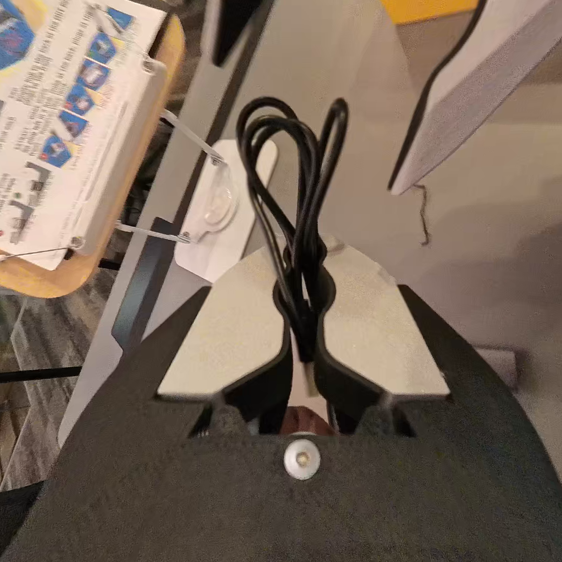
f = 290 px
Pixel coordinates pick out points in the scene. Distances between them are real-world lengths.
If I drew a straight line from point (324, 13) to point (490, 139), how long would it be?
approx. 33.1 cm

How far back from the lens is point (233, 378)?
approx. 6.9 cm

Which object has the greater depth, point (552, 187) or point (443, 99)?
point (552, 187)

